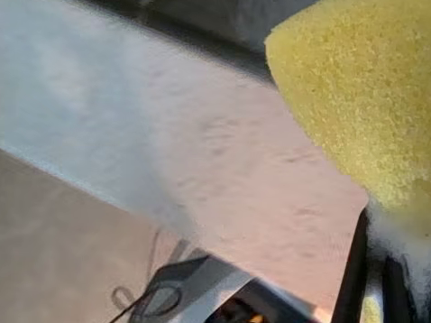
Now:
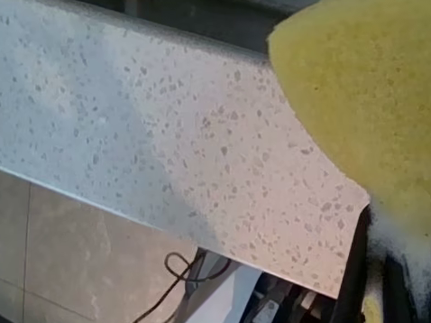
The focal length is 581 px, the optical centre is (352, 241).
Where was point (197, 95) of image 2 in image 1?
[203, 101]
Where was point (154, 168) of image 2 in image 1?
[150, 161]
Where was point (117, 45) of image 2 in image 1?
[137, 49]
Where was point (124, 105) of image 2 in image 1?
[133, 102]
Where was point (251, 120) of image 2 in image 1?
[247, 128]
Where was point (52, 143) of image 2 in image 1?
[57, 128]
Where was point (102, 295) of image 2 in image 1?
out of view
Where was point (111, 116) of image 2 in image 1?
[119, 110]
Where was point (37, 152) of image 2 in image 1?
[40, 134]
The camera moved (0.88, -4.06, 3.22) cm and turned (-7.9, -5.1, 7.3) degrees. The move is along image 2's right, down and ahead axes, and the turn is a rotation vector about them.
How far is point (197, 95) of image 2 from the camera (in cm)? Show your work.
Same point in image 1: (203, 101)
Lens distortion: small
Corrected for the turn = (203, 101) rotated by (7.9, 5.1, -7.3) degrees = (230, 34)
Disparity in y = 34 − 95 = -61 px
Pixels from centre = 34 − 241 = -207 px
Depth = (focal length × move down − pixels from centre × move ahead) / disparity = (581 × (-4.06) − (-207) × 3.22) / (-61) = (-2358.86 − (-666.54)) / (-61) = -1692.32 / (-61) = 27.7 cm
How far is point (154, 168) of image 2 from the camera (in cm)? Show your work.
Same point in image 1: (150, 161)
Lens distortion: small
Corrected for the turn = (150, 161) rotated by (7.9, 5.1, -7.3) degrees = (188, 104)
Disparity in y = 104 − 168 = -64 px
Pixels from centre = 104 − 241 = -137 px
Depth = (focal length × move down − pixels from centre × move ahead) / disparity = (581 × (-4.06) − (-137) × 3.22) / (-64) = (-2358.86 − (-441.14)) / (-64) = -1917.72 / (-64) = 30.0 cm
